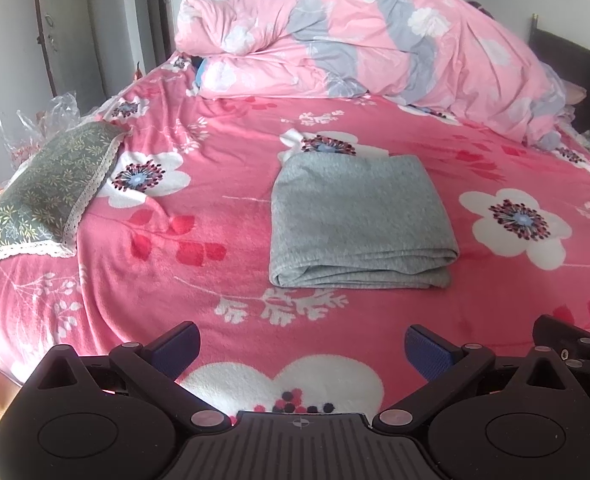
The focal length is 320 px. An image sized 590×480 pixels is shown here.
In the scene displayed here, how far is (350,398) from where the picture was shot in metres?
0.283

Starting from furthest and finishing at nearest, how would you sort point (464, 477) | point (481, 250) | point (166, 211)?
1. point (166, 211)
2. point (481, 250)
3. point (464, 477)

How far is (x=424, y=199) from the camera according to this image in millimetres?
427

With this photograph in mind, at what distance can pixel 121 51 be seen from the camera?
7.655 ft

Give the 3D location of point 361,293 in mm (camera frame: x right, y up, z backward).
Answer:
(82, -65, -386)

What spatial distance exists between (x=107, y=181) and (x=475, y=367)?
0.748 m

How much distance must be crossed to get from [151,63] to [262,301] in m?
3.250

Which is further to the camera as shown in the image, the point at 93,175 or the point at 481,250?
the point at 93,175

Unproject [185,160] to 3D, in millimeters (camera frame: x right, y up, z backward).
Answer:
(-240, 174, -661)

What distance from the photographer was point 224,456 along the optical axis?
49 millimetres

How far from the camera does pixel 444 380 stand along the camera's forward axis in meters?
0.074

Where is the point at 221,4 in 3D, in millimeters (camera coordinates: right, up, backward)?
(-224, 710, -751)

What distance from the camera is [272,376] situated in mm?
301

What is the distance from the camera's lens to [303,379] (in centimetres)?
29.9

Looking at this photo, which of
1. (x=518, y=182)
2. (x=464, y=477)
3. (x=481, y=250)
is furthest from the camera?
(x=518, y=182)

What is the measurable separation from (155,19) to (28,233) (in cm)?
309.1

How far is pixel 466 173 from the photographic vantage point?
23.37 inches

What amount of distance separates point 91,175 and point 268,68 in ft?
1.933

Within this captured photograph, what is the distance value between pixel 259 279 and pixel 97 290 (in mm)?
234

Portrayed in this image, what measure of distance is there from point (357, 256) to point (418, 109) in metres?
0.687

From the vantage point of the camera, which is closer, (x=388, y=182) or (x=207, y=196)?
(x=388, y=182)

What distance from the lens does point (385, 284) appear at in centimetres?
38.6

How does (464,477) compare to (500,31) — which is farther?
(500,31)
